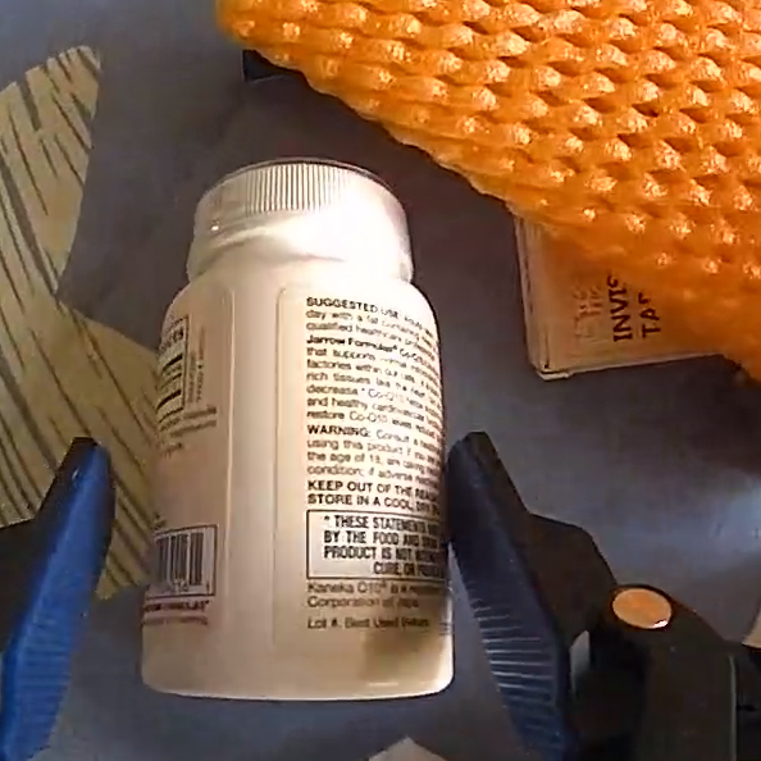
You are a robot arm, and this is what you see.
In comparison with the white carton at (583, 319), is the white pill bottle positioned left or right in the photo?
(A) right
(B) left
(B)
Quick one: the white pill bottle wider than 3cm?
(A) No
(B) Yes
(B)
